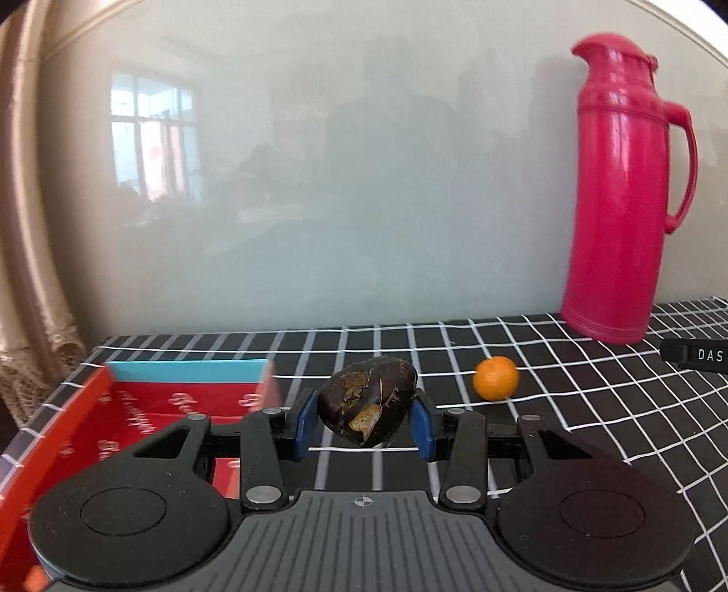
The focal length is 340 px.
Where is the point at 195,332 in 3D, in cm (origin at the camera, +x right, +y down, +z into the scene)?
(-25.0, 2.7, 46.2)

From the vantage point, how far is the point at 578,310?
366 mm

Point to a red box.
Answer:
(68, 437)

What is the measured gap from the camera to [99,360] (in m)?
0.355

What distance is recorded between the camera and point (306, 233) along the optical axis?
16.11 inches

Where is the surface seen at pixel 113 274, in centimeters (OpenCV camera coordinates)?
(-39.5, -6.2, 42.8)

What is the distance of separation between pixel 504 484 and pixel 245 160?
42.6 centimetres

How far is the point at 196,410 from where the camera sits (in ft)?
0.869

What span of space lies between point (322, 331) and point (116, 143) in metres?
0.411

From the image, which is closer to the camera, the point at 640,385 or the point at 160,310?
the point at 640,385

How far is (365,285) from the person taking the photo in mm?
436

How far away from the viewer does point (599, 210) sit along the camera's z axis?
0.307 m

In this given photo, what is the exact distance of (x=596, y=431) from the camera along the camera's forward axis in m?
0.222

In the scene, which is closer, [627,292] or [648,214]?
[648,214]

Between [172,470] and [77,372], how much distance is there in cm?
42.6

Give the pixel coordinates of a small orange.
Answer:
[496,384]

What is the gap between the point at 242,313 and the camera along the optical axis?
0.451m

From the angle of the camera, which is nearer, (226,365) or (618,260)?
(226,365)

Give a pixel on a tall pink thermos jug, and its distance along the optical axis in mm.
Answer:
(626,191), 274 mm
